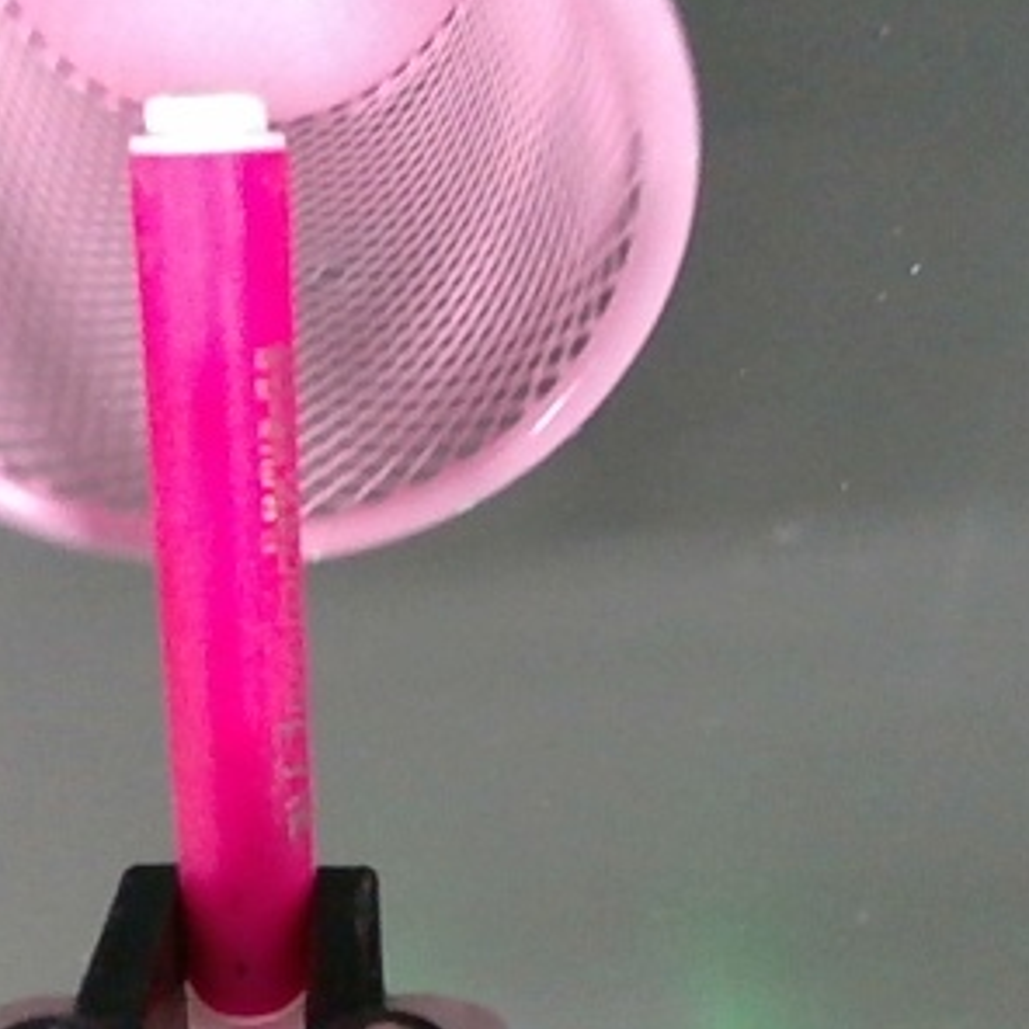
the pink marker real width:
0.014 metres
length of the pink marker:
0.098 metres
